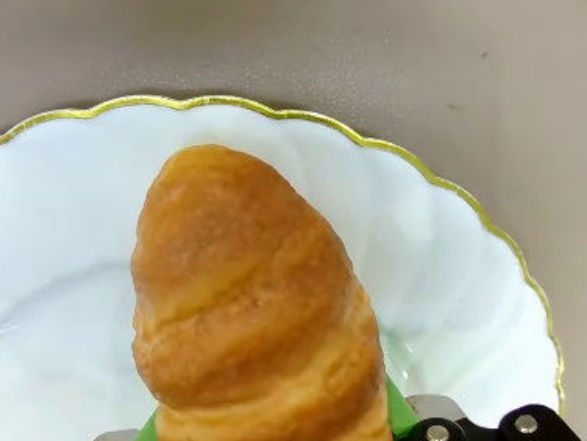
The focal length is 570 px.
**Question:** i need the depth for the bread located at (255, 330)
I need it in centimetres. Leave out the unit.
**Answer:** 9.1

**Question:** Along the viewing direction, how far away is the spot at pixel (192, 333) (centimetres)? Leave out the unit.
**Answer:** 9.3

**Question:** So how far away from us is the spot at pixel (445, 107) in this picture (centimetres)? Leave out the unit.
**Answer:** 13.1

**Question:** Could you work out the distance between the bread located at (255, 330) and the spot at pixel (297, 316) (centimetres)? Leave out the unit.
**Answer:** 0.7

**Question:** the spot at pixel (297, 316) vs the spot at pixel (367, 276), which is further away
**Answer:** spot at pixel (367, 276)

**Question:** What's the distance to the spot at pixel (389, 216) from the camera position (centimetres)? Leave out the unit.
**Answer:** 12.2

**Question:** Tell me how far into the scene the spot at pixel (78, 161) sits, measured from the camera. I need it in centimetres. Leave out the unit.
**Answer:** 11.0

